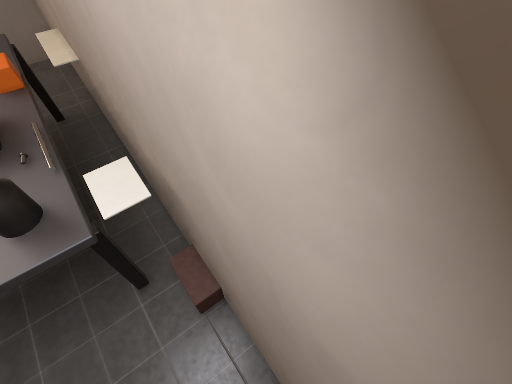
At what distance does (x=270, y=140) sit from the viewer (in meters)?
0.29

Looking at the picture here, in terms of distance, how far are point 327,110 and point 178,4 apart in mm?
236

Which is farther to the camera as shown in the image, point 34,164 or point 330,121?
point 34,164

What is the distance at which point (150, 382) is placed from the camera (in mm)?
1502

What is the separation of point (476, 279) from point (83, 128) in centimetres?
325.2

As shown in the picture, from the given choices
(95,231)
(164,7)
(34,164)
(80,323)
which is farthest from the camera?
(80,323)

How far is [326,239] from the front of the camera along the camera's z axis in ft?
0.97

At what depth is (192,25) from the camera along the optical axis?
30.6cm

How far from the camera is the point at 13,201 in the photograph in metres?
1.05

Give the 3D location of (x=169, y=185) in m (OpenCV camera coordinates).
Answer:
(-0.391, -0.029, 1.226)

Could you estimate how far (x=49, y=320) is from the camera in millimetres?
1683

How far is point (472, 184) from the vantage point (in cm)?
14.1

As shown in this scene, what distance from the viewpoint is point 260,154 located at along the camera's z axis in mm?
325

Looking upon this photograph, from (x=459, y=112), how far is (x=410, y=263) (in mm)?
123

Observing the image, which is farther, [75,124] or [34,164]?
[75,124]

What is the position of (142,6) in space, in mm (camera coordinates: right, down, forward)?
(-170, -277, 405)

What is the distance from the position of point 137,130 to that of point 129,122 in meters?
0.15

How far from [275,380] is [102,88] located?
76.36 inches

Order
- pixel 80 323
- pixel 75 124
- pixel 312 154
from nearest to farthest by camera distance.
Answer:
1. pixel 312 154
2. pixel 80 323
3. pixel 75 124

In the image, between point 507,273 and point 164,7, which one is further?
point 164,7

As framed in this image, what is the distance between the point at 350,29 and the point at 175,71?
340 mm

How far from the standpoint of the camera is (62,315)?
1700mm

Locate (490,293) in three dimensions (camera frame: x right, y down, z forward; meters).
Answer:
(0.142, 0.061, 0.164)
